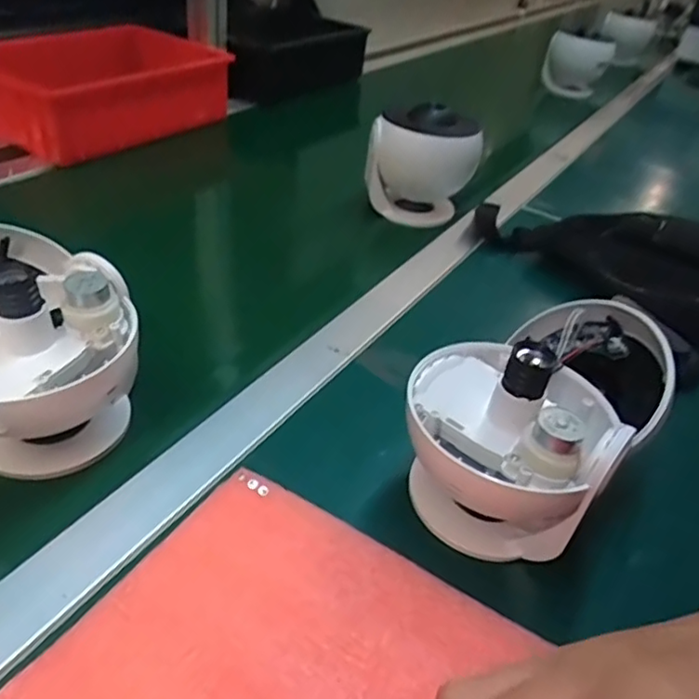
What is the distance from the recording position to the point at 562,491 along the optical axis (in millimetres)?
296

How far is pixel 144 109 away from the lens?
2.614ft

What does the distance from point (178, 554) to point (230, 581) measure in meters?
0.033

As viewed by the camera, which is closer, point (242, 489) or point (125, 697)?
point (125, 697)

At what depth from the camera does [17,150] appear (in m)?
0.738

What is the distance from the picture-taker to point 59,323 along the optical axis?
14.27 inches

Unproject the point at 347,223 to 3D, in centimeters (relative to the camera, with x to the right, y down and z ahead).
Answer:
(-0.6, -30.5, 149.6)

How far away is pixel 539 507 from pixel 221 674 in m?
0.167

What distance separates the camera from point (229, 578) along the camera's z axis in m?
0.309

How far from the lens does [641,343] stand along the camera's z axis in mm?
408

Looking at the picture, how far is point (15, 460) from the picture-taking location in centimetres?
37.2

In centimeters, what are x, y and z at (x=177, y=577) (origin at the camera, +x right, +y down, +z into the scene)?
(-8.6, 11.4, 30.8)

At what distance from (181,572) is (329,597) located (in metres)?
0.076

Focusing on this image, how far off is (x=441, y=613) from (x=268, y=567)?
0.091 m

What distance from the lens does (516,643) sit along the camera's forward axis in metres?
0.301

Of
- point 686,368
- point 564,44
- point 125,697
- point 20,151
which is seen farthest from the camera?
point 564,44

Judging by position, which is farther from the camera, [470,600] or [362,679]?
[470,600]

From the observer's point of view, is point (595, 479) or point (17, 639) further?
point (17, 639)

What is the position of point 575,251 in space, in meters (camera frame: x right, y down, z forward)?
(0.218, -0.094, 0.595)

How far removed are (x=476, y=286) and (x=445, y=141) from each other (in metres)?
0.144

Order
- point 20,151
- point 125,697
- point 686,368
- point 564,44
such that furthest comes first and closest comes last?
point 564,44 > point 20,151 > point 686,368 > point 125,697

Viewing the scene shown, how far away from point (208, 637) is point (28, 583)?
0.155 meters

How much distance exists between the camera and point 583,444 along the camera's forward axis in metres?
0.296
